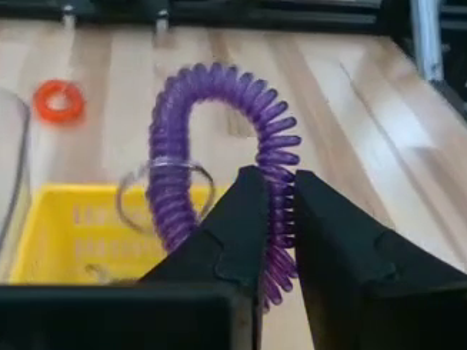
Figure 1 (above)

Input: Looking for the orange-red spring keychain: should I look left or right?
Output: Left.
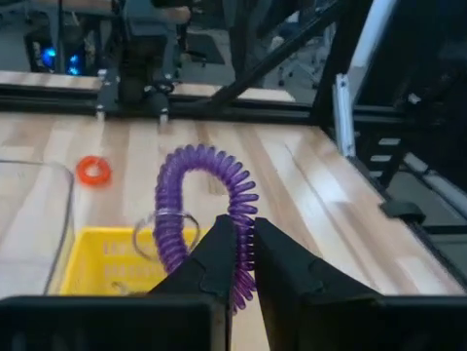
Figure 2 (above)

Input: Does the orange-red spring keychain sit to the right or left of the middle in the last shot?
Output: Left.
